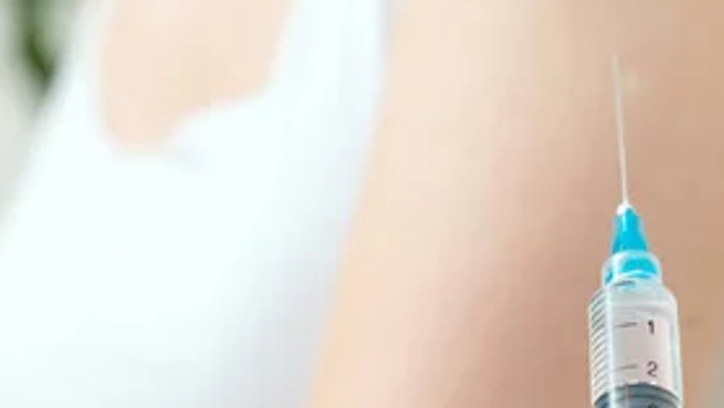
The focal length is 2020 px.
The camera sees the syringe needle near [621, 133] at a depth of 11.9 in.
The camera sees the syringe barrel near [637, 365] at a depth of 10.9 in.
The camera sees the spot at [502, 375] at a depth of 11.9 in.
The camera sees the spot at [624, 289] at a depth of 10.8 in.
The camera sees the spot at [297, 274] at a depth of 14.2 in.
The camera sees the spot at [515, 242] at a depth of 11.8 in.
